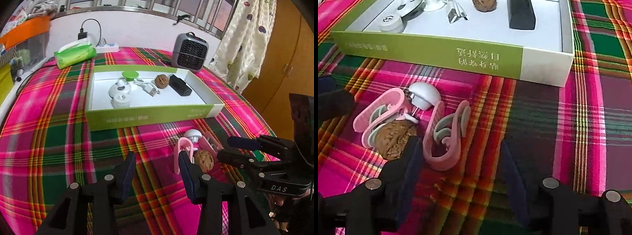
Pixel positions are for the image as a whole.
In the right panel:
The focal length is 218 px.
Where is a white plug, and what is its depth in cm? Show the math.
Position in the image: (424, 94)
Edge pixels: (417, 82), (430, 107)
Size in pixels = √((430 − 417)² + (107 − 82)²) = 28 px
Actual size ≈ 2.1 cm
Depth = focal length × actual size / size in pixels = 218 × 2.1 / 28 = 16.4 cm
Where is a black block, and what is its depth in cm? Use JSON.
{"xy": [521, 11], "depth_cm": 20.2}
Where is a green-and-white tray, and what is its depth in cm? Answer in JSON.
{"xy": [425, 54], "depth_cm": 18.2}
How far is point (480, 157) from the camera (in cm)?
13.6
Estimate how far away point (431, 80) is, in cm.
18.6
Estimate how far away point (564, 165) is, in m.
0.123
